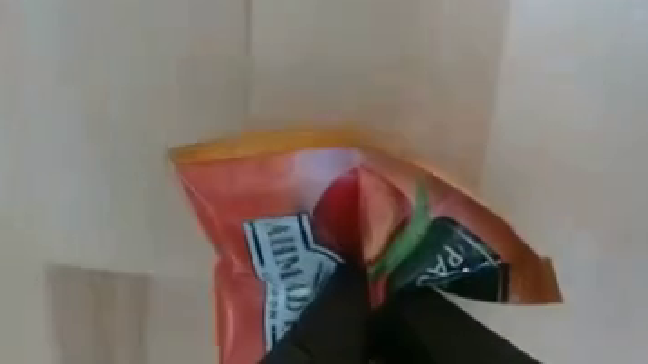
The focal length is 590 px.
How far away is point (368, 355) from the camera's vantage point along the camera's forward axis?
83 mm

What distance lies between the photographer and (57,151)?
4.63 inches

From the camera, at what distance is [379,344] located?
9.4cm

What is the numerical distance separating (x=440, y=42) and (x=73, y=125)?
0.072 meters

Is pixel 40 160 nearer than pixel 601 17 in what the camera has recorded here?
No

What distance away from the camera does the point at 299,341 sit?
7.4 cm

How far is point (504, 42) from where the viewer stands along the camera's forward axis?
0.102m

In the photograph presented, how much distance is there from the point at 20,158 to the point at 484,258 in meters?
0.093

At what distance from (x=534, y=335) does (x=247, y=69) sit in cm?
7.7

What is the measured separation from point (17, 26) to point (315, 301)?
7.7 centimetres

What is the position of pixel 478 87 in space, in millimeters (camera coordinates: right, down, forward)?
(27, -17, 104)

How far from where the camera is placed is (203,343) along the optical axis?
0.128 meters

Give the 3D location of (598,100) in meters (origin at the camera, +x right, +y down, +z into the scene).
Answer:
(0.048, -0.014, 0.103)

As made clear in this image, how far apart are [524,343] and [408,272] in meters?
0.038

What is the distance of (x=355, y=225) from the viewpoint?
0.102 meters

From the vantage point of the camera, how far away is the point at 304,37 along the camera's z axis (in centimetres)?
10.5

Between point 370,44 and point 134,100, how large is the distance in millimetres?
46

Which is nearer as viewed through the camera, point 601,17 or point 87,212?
point 601,17

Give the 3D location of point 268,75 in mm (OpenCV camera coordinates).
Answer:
(-10, -20, 108)

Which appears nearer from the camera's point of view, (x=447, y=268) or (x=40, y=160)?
(x=447, y=268)

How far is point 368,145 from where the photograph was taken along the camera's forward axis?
10.4 centimetres
